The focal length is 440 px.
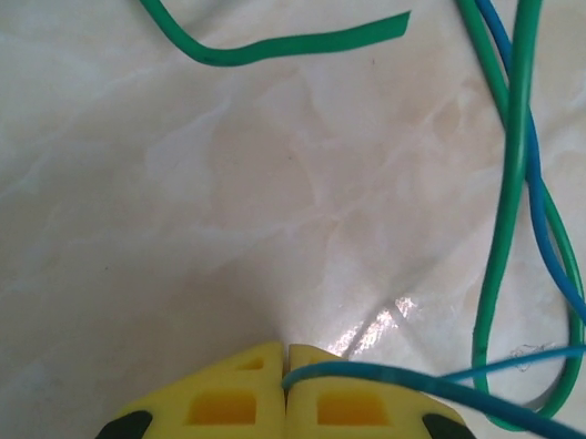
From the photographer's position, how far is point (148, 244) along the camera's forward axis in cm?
8.6

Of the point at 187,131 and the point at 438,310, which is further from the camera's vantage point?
the point at 438,310

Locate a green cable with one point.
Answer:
(514, 160)

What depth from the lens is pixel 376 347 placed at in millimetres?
104

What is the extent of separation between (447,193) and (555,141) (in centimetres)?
3.7

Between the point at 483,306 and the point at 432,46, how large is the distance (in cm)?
6.6

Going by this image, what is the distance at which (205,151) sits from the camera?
8.8 centimetres

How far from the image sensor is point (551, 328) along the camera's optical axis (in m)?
0.121

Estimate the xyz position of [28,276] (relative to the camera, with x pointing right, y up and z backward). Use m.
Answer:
(-0.049, -0.011, -0.079)

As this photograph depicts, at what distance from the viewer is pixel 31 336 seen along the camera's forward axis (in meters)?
0.080

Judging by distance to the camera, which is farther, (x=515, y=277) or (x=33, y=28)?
(x=515, y=277)

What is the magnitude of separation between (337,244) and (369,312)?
1.8cm

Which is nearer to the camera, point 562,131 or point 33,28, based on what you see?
point 33,28

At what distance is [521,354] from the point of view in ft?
0.387

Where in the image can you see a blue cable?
(402,375)

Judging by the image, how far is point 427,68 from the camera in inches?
4.06

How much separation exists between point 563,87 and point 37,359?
14.0 centimetres

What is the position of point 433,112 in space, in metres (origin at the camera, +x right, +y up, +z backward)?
(0.034, 0.026, -0.104)

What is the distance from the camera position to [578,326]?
12.3 cm
